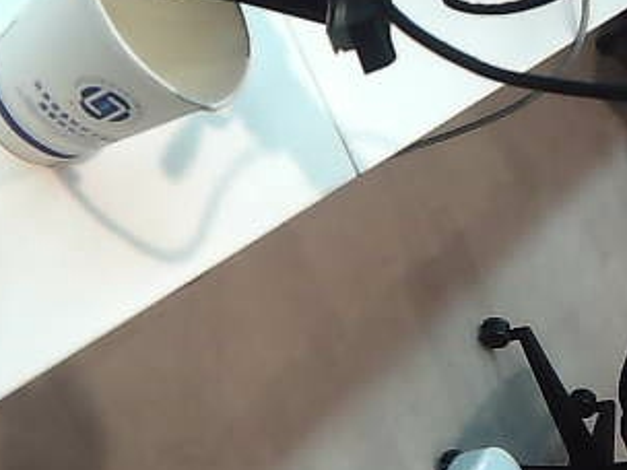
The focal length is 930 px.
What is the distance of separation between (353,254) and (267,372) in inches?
15.50

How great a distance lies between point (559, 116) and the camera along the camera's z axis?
9.667ft

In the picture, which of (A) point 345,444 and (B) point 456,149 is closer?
(A) point 345,444

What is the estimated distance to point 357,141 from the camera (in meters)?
0.549

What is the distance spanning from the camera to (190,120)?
44.1 cm

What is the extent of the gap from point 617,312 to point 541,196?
457mm

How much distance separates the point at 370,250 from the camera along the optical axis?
76.14 inches

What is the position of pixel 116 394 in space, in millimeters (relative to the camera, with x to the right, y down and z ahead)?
(-282, 229, 1316)

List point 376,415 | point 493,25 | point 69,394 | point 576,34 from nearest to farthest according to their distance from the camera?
point 493,25 → point 576,34 → point 69,394 → point 376,415

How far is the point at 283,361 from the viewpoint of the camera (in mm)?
1620

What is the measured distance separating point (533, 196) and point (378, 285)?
0.873 metres

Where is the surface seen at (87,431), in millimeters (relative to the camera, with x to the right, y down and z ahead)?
(-309, 270, 1257)

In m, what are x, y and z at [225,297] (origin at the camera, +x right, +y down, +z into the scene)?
(-0.146, 0.105, 1.553)

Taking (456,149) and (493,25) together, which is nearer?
(493,25)

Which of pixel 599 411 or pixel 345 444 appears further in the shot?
pixel 599 411

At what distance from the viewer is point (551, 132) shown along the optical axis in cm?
285.5

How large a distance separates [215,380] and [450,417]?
2.263ft

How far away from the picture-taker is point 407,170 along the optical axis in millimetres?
2149

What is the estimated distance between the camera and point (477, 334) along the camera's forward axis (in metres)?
2.179

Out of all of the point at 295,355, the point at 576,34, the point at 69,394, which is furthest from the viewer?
the point at 295,355

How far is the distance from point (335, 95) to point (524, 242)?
6.671 ft

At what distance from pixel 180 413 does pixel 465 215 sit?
3.647 feet

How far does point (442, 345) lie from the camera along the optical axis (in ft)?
6.708
